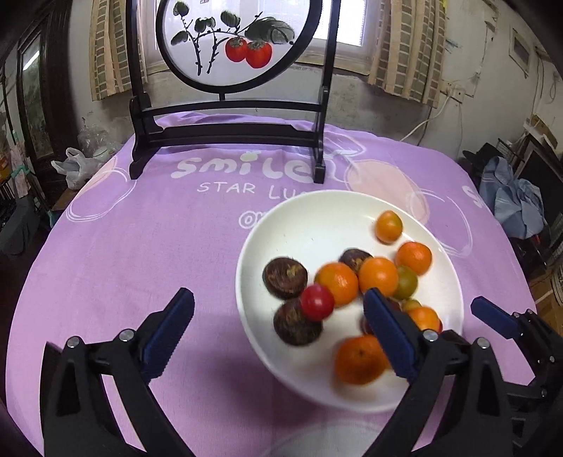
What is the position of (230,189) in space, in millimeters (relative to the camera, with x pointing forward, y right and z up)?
(305, -70, 61)

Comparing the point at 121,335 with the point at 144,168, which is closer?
the point at 121,335

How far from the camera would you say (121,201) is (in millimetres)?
283

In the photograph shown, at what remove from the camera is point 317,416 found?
5.23 inches

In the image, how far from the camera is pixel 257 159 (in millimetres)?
365

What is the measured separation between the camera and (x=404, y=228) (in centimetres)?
25.8

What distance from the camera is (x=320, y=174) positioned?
0.337m

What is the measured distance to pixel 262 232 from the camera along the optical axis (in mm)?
226

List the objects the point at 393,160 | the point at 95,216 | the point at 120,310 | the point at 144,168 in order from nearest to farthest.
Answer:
the point at 120,310 < the point at 95,216 < the point at 144,168 < the point at 393,160

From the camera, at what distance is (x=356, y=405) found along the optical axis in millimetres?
115

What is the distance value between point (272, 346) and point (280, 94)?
973 millimetres

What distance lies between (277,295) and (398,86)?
2.699 feet

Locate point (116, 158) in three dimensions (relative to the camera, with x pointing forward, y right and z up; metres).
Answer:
(0.357, -0.355, 0.160)

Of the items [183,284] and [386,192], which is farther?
[386,192]

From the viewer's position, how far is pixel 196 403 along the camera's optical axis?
13.3 cm

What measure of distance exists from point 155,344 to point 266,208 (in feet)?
0.771

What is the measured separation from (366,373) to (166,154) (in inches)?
18.87

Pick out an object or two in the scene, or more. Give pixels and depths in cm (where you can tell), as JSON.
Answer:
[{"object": "dark wooden stand", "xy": [225, 134], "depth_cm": 35.9}, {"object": "plastic bag", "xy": [76, 167]}, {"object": "white plate", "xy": [317, 207], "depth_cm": 26.6}]
